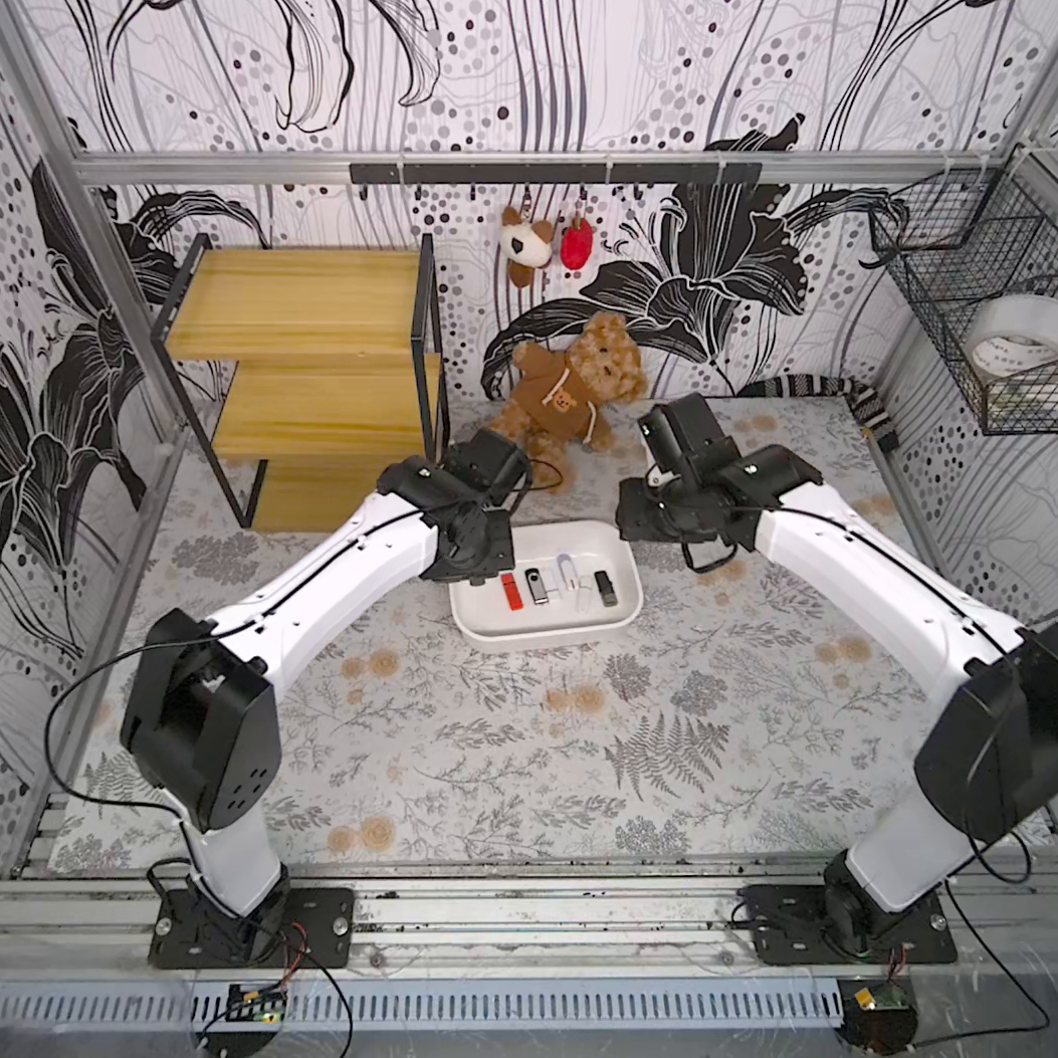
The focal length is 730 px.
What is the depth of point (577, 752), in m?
0.871
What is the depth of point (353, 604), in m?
0.538
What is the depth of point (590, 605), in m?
0.998
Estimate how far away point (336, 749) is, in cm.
88.0
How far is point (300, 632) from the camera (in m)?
0.490
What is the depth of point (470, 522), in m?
0.618
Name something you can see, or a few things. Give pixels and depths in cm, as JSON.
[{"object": "white tape roll", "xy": [1018, 331], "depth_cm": 73.5}, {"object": "striped fabric piece", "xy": [865, 398], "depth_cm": 123.1}, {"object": "black wire basket", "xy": [1046, 318], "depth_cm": 73.9}]
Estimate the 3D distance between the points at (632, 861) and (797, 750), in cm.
23.7
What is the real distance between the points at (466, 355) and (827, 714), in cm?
73.2
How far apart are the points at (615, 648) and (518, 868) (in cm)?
28.5
